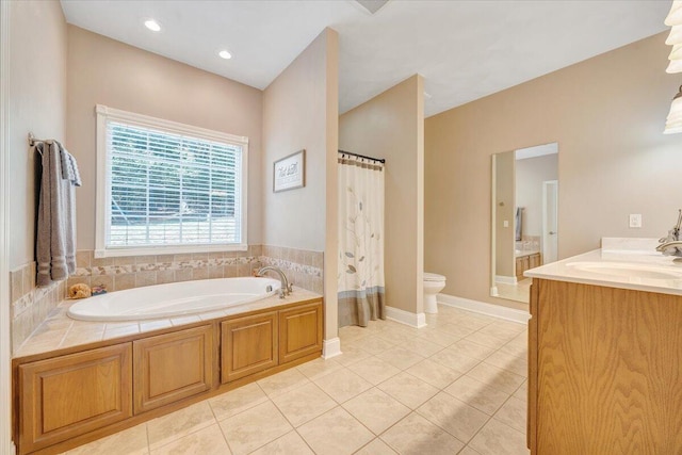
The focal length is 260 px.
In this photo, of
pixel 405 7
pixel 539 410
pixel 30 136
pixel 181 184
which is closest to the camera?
pixel 539 410

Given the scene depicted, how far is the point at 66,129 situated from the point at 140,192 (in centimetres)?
71

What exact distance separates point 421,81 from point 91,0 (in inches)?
119

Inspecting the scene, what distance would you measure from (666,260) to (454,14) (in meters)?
2.30

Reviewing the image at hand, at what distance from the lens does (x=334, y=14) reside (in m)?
2.15

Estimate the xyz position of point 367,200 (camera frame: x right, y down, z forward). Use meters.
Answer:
(0.31, -0.32, 3.14)

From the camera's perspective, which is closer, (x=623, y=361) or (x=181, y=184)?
(x=623, y=361)

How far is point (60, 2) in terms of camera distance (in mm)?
2047

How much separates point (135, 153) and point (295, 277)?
1987 millimetres

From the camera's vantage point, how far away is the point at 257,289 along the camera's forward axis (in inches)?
116

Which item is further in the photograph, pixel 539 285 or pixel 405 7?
pixel 405 7

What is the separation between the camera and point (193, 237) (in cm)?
290

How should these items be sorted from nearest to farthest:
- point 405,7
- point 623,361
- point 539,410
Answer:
point 623,361 → point 539,410 → point 405,7

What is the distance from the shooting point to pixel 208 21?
7.38ft

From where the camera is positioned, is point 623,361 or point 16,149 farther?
point 16,149

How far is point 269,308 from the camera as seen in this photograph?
2062 mm

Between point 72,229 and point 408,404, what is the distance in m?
2.65

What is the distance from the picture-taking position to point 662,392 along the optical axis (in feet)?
3.07

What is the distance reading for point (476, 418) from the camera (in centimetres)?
157

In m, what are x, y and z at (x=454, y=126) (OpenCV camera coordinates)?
(1.61, -1.44, 3.73)

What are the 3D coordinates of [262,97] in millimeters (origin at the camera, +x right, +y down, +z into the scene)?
(-1001, -1661, 3355)

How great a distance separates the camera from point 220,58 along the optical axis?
8.99ft

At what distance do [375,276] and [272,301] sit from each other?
1412 mm
